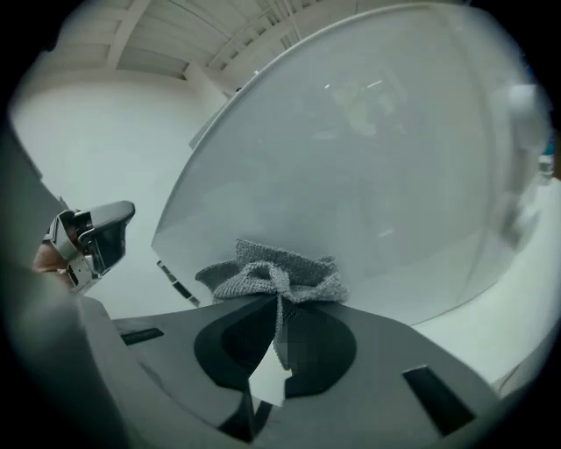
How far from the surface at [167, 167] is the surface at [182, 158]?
approx 6.6 in
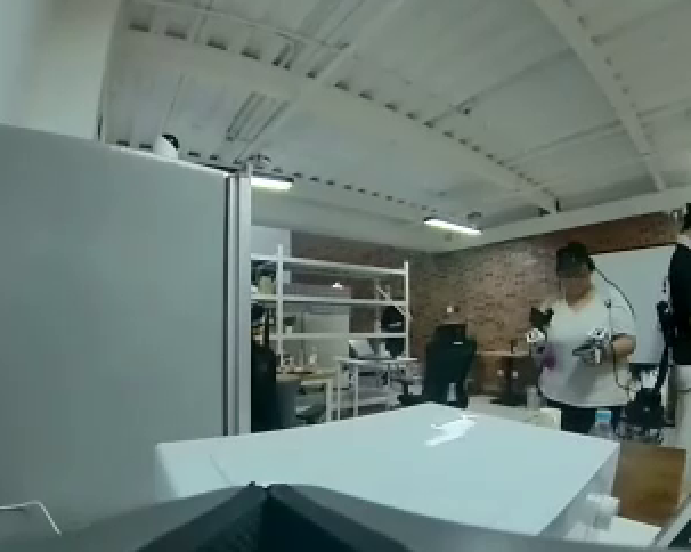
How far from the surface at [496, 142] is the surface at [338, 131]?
approx 77.3 in
